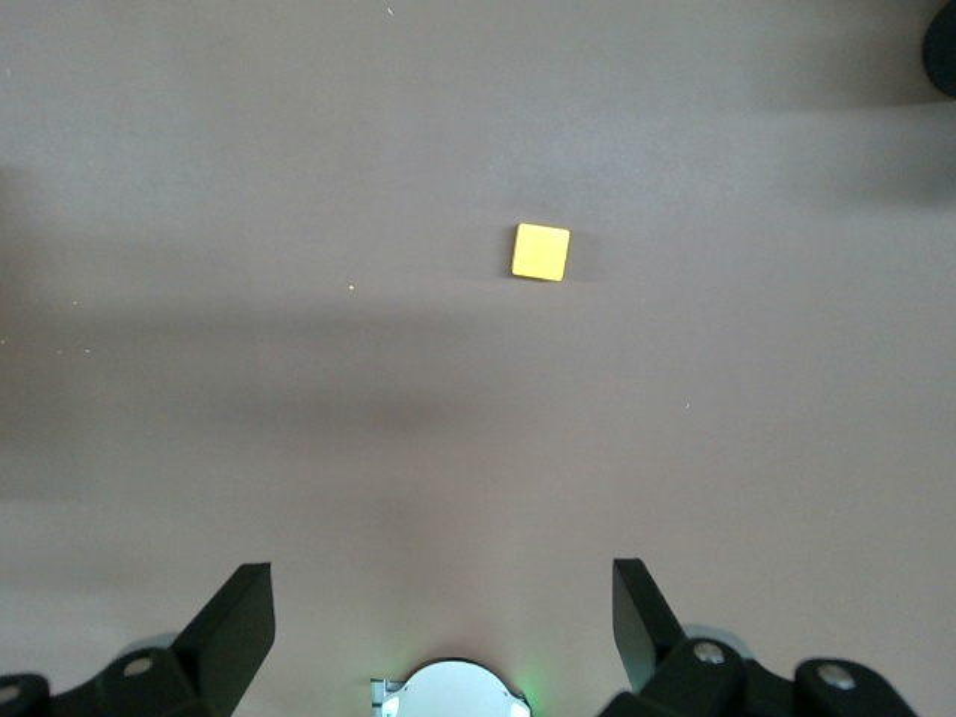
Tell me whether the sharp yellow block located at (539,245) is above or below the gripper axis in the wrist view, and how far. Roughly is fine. 12 centimeters up
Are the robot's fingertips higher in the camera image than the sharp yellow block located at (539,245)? no
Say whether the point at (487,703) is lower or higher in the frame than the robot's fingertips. lower
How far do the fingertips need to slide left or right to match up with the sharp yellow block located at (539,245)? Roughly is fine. 7 centimeters to the right
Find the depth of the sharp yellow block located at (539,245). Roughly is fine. 56 centimeters
